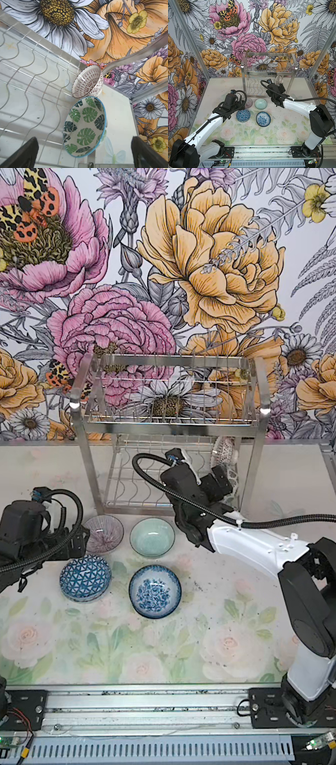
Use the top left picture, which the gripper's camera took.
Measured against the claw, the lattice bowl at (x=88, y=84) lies right.
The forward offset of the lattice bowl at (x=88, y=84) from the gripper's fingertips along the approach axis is 24.3 cm.
